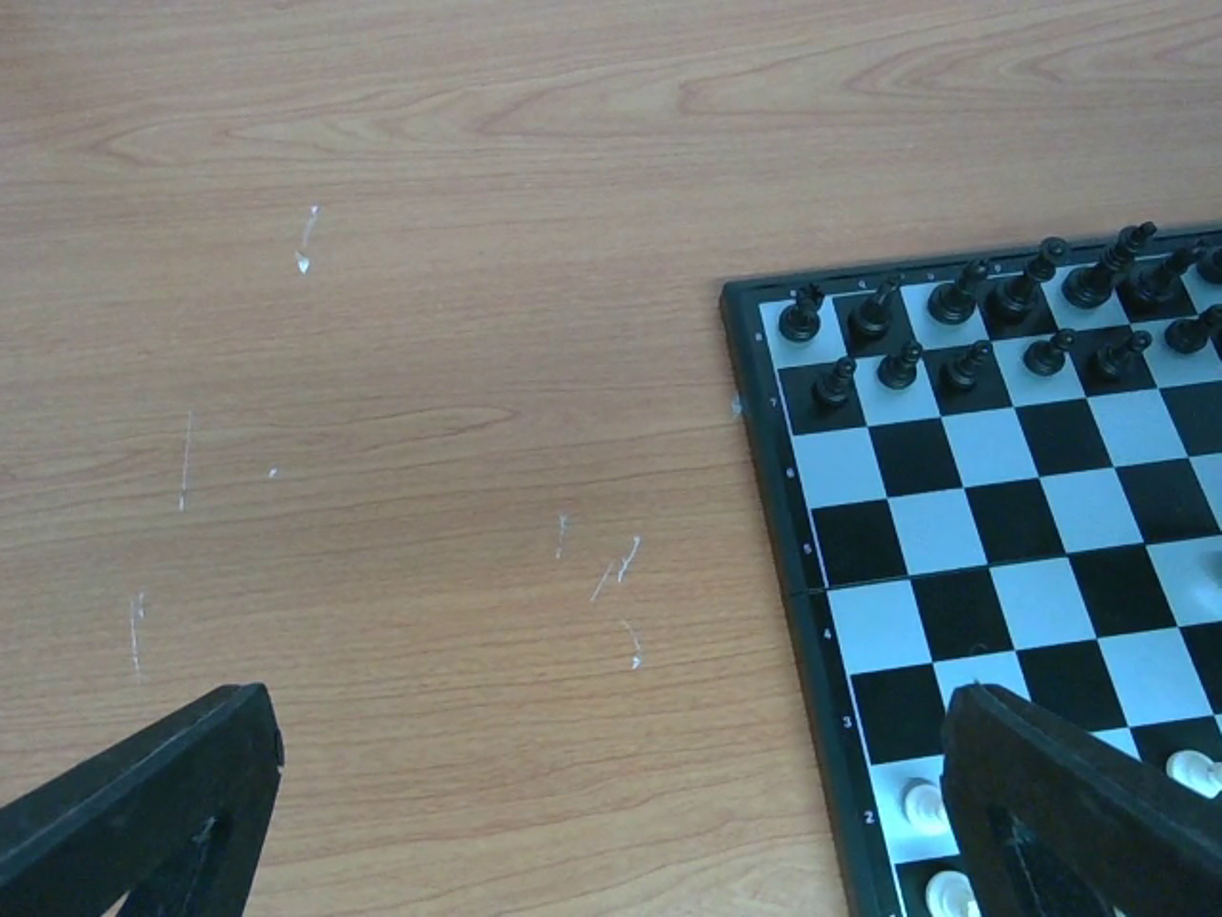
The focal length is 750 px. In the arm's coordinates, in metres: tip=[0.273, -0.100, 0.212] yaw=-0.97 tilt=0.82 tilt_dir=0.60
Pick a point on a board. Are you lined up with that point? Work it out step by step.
Board: pixel (1012, 533)
Where the gripper would land if it went straight down: (611, 752)
Offset right in the image ≈ 0.159 m
Offset up in the image ≈ 0.079 m
Image right, in the arm's axes = (cos(yaw), sin(yaw)) = (cos(-0.97), sin(-0.97)) = (0.565, -0.825)
Image up, in the arm's axes = (-sin(yaw), cos(yaw)) = (0.825, 0.565)
Move = offset right * image right + offset up * image up = 0.159 * (0.565, -0.825) + 0.079 * (0.825, 0.565) = (0.155, -0.087) m
New position = tip + move = (0.273, -0.100) + (0.155, -0.087) = (0.428, -0.187) m
Length of the move = sqrt(0.155^2 + (-0.087)^2) = 0.178 m
Lined up (within 0.02 m)? 0.178 >= 0.02, so no
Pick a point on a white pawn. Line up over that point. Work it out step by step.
White pawn: pixel (1190, 768)
Where the gripper would land if it went straight down: (611, 752)
Offset right in the image ≈ 0.200 m
Offset up in the image ≈ -0.006 m
Image right, in the arm's axes = (cos(yaw), sin(yaw)) = (cos(-0.97), sin(-0.97)) = (0.565, -0.825)
Image up, in the arm's axes = (-sin(yaw), cos(yaw)) = (0.825, 0.565)
Move = offset right * image right + offset up * image up = 0.200 * (0.565, -0.825) + (-0.006) * (0.825, 0.565) = (0.108, -0.168) m
New position = tip + move = (0.273, -0.100) + (0.108, -0.168) = (0.381, -0.268) m
Length of the move = sqrt(0.108^2 + (-0.168)^2) = 0.200 m
Lined up already (within 0.02 m)? 0.200 >= 0.02, so no
